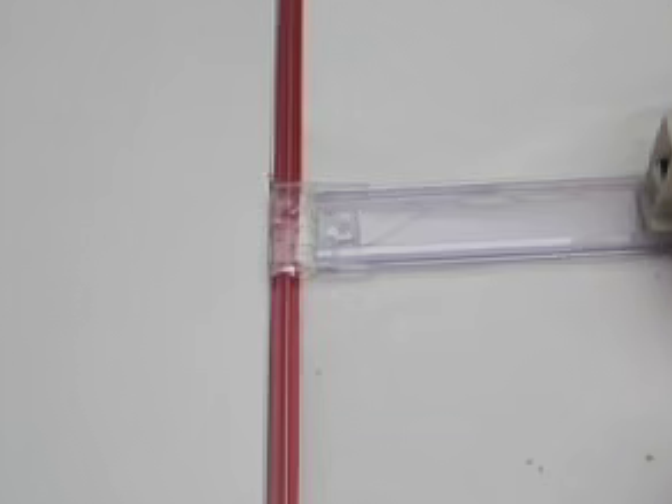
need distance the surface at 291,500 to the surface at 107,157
Around 157 mm.

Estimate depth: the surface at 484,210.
Roughly 406 mm.

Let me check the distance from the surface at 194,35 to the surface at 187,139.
Best guess: 54 mm.

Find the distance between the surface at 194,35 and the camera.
Approximately 461 mm.

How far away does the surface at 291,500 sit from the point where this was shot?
Around 341 mm.

